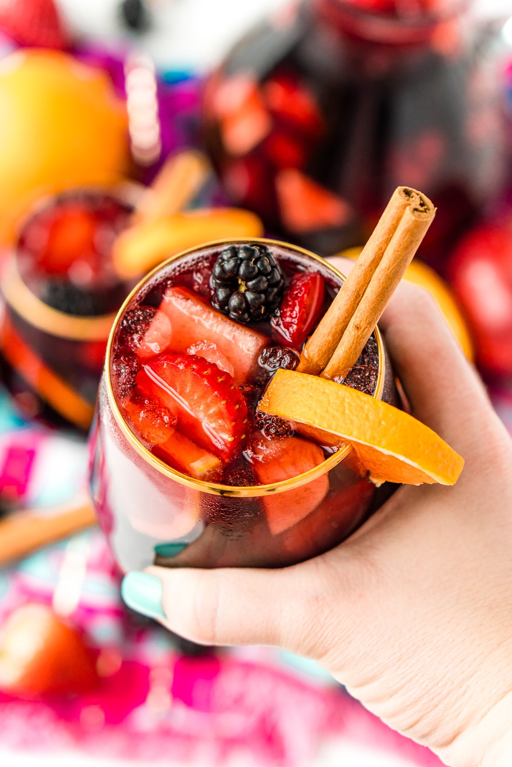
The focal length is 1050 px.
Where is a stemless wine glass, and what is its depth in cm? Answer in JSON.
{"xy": [212, 508], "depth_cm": 26.0}
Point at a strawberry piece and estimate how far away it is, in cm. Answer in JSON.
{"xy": [199, 400], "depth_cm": 25.9}
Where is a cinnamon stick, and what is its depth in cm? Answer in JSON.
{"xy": [357, 283], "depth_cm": 25.6}
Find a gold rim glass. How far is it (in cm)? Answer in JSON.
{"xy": [212, 485], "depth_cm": 25.1}
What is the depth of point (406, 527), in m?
0.290
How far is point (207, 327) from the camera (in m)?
0.279
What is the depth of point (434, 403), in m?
0.309
